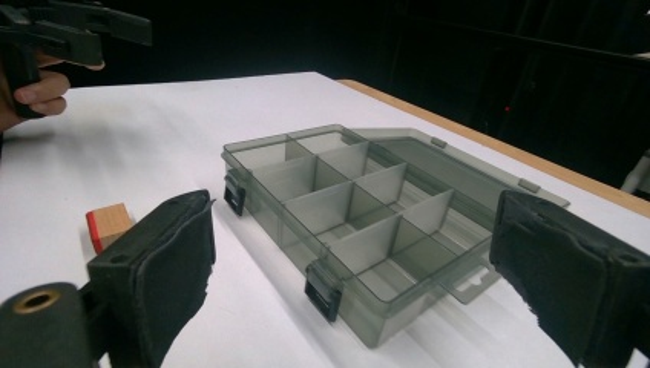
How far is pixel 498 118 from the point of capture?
1483 millimetres

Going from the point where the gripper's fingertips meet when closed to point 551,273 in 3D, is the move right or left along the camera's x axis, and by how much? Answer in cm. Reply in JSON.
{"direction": "right", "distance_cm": 4.1}

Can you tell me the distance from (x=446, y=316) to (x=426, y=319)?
15mm

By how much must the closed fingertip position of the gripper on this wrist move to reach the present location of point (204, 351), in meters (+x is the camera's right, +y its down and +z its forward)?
(-0.072, 0.082, 0.062)

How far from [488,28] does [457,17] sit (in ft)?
0.437

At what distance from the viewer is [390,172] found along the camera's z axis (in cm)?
28.1

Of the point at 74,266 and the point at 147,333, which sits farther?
the point at 74,266

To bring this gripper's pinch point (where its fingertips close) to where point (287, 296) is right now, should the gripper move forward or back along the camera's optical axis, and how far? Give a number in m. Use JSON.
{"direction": "forward", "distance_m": 0.098}

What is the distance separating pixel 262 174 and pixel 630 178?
1.644 metres

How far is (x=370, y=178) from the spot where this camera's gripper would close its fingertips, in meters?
0.159

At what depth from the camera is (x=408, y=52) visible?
5.061 ft

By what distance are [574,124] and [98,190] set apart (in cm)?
189.5

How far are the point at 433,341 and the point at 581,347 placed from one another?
14.6 centimetres

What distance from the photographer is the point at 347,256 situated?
0.680 feet

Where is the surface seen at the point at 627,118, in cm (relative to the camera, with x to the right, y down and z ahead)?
(129.1, -27.6, 140.9)

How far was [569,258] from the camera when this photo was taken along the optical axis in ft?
0.222

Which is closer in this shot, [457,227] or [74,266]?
[74,266]

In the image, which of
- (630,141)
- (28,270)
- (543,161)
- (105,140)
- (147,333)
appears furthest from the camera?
(630,141)

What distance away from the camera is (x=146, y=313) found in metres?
0.061

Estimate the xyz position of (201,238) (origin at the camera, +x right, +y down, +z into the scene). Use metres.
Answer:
(-0.030, 0.014, 0.082)

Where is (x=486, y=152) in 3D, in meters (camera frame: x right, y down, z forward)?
(0.215, -0.041, 0.440)

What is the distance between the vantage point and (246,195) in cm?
26.1

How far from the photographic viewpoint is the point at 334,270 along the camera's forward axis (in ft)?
0.595

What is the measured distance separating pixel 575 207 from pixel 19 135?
59.0 centimetres

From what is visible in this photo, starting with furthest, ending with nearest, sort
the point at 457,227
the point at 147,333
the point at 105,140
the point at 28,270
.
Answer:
1. the point at 105,140
2. the point at 457,227
3. the point at 28,270
4. the point at 147,333

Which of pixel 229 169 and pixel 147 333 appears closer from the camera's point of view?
pixel 147 333

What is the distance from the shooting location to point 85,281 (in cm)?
20.3
